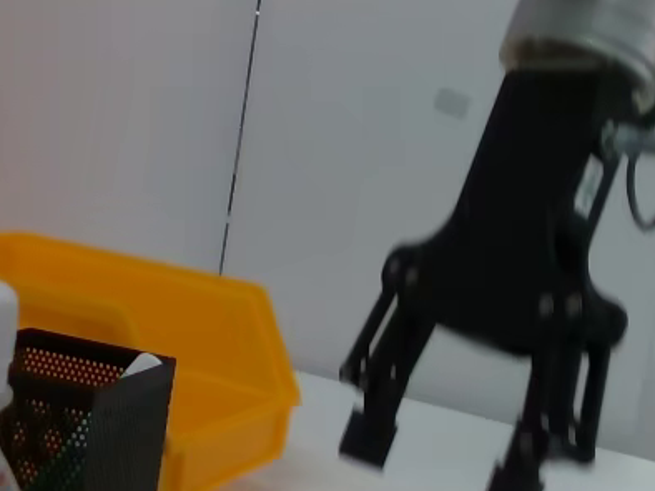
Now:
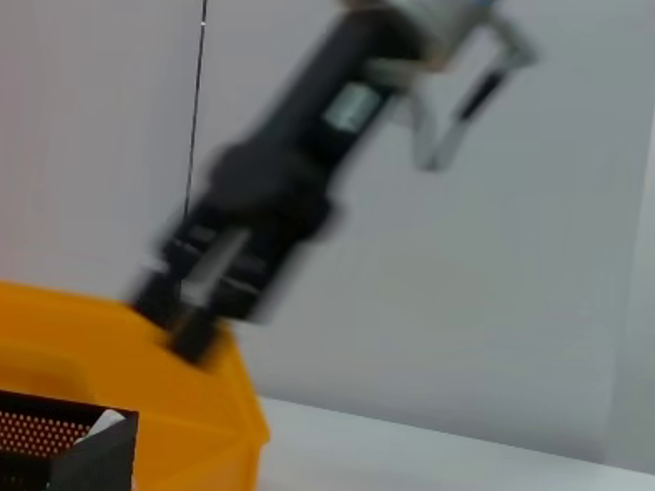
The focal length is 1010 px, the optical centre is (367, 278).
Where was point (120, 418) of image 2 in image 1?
[158, 363]
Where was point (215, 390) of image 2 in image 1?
[250, 351]
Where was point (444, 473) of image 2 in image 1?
[469, 451]
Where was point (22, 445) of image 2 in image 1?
[66, 383]
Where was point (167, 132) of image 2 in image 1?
[218, 107]
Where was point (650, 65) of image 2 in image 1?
out of view
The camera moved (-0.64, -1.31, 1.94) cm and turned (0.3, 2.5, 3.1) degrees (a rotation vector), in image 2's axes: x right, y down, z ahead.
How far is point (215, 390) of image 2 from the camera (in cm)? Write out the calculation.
Same point in image 1: (250, 351)
Lens distortion: small
With the camera's turn undone = (250, 351) rotated by (-0.3, -2.5, -3.1) degrees = (209, 364)
Shift in y = 364 - 390 = -26 px
Pixels from centre = 364 - 278 = 86 px
Depth = (focal length * move down - pixels from centre * move ahead) / shift = (1010 * (-1.31) - 86 * 1.94) / (-26) = (-1323.1 - 166.84) / (-26) = -1489.94 / (-26) = 57.3 cm
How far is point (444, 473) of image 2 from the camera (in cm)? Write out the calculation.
Same point in image 1: (469, 451)
Lens distortion: small
With the camera's turn undone = (469, 451) rotated by (-0.3, -2.5, -3.1) degrees = (434, 451)
Shift in y = 451 - 473 = -22 px
Pixels from centre = 451 - 278 = 173 px
Depth = (focal length * move down - pixels from centre * move ahead) / shift = (1010 * (-1.31) - 173 * 1.94) / (-22) = (-1323.1 - 335.62) / (-22) = -1658.72 / (-22) = 75.4 cm
